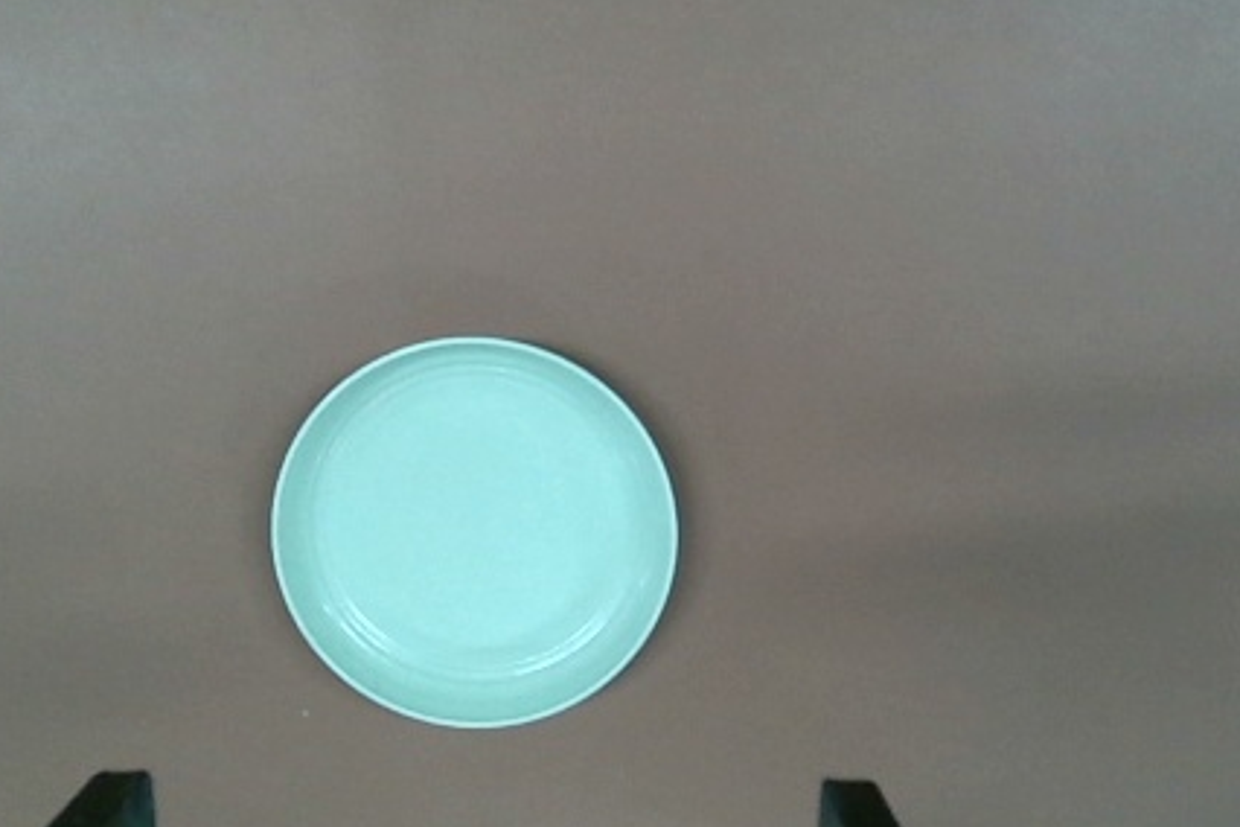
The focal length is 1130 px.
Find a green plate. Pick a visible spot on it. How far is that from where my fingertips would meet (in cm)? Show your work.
Where the fingertips would meet: at (497, 805), depth ~ 16.4 cm
Green plate: at (470, 499), depth ~ 56.9 cm
Forward = object depth - fingertip depth = 56.9 - 16.4 = 40.5 cm
Right of the fingertips ~ -4.1 cm
Down from the fingertips ~ -0.7 cm
Distance = sqrt(forward**2 + right**2 + down**2) = sqrt(40.5**2 + (-4.1)**2 + (-0.7)**2) = 40.7 cm
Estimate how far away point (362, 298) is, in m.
0.556
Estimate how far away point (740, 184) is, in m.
0.541
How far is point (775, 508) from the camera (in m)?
0.570
